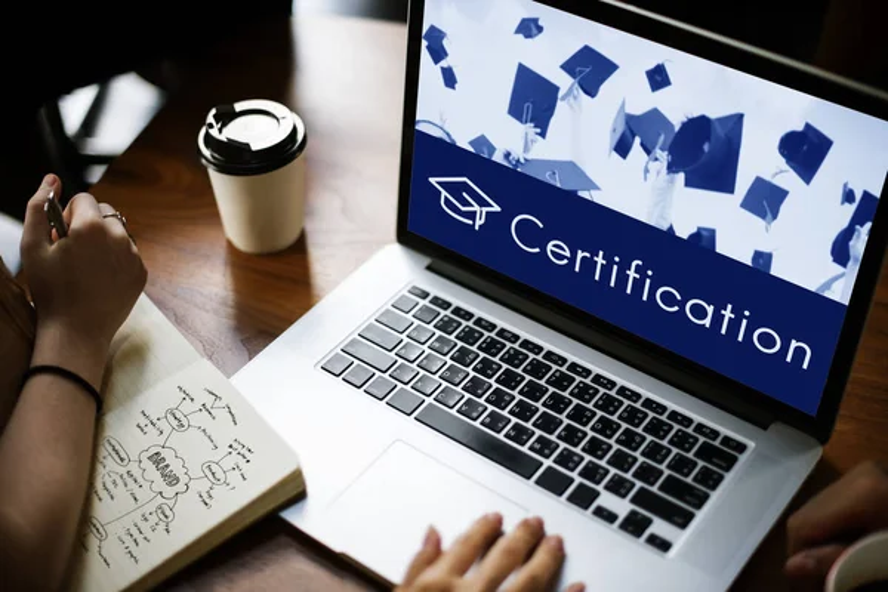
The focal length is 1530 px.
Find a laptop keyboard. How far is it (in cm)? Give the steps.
Pixel: (540, 415)
Edges: (360, 332), (712, 495)
Size in pixels = √((712 - 360)² + (495 - 332)²) = 388 px
Actual size ≈ 27.1 cm
Distance = focal length × actual size / size in pixels = 1530 × 27.1 / 388 = 106.9 cm
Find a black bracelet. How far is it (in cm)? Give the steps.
Pixel: (65, 376)
Edges: (31, 367), (101, 395)
Size in pixels = √((101 - 31)² + (395 - 367)²) = 75 px
Actual size ≈ 5.1 cm
Distance = focal length × actual size / size in pixels = 1530 × 5.1 / 75 = 104.0 cm
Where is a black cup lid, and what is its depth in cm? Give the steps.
Pixel: (250, 138)
Edges: (197, 142), (304, 132)
Size in pixels = √((304 - 197)² + (142 - 132)²) = 107 px
Actual size ≈ 8.1 cm
Distance = focal length × actual size / size in pixels = 1530 × 8.1 / 107 = 115.8 cm
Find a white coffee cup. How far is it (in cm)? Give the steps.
Pixel: (256, 172)
Edges: (244, 101), (270, 252)
Size in pixels = √((270 - 244)² + (252 - 101)²) = 153 px
Actual size ≈ 11.7 cm
Distance = focal length × actual size / size in pixels = 1530 × 11.7 / 153 = 117.0 cm
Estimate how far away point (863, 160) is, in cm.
95.6
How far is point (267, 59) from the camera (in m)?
1.38
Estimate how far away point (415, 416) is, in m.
1.07
